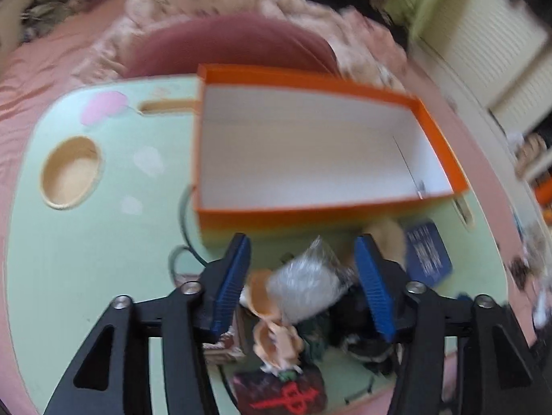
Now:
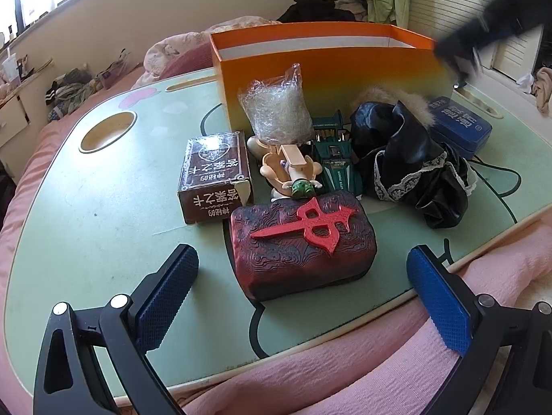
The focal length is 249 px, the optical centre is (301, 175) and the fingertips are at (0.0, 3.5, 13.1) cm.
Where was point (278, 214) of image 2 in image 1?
[270, 390]
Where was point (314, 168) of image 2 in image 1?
[299, 344]
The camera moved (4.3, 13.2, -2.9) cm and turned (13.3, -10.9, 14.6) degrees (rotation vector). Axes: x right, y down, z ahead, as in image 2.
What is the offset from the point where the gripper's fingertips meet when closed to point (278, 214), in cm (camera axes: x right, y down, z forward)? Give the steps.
In image 1: (270, 390)
Lens distortion: too large to triangulate
Depth by eye ≈ 10.0 cm
Right of the camera = (x − centre x) × depth / focal length = (278 − 301) × 10.0 / 249 = -0.9 cm
Down from the camera = (y − centre y) × depth / focal length = (214 − 175) × 10.0 / 249 = 1.6 cm
Offset = (right, down, depth) − fingertips = (-0.9, 1.6, 10.0) − (0.0, 3.5, 13.1) = (-0.9, -1.9, -3.1) cm
Between the fingers? no
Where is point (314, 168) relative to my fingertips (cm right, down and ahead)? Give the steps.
In image 1: (299, 344)
Lens distortion: too large to triangulate
Depth by eye ≈ 12.5 cm
Right of the camera = (x − centre x) × depth / focal length = (314 − 301) × 12.5 / 249 = 0.7 cm
Down from the camera = (y − centre y) × depth / focal length = (168 − 175) × 12.5 / 249 = -0.4 cm
Offset = (right, down, depth) − fingertips = (0.7, -0.4, 12.5) − (0.0, 3.5, 13.1) = (0.7, -3.9, -0.6) cm
Between the fingers? no
